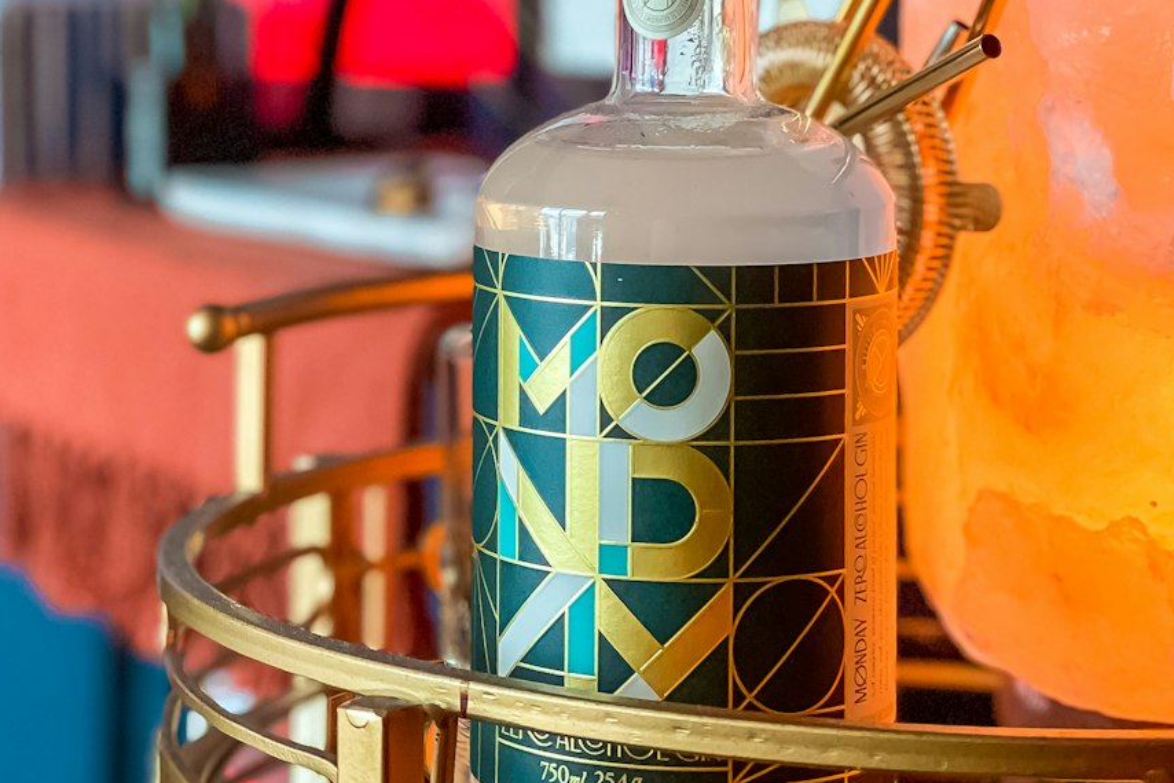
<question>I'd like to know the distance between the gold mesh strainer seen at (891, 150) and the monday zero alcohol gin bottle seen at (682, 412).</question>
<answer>Around 13.0 centimetres, point to point.</answer>
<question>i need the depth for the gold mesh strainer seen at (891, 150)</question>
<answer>I'd estimate 78.7 centimetres.</answer>
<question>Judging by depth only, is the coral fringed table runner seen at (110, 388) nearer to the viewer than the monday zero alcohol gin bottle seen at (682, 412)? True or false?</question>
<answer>false</answer>
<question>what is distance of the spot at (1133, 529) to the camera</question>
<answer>The depth is 75.7 centimetres.</answer>
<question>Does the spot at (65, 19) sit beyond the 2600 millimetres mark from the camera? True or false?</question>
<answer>false</answer>
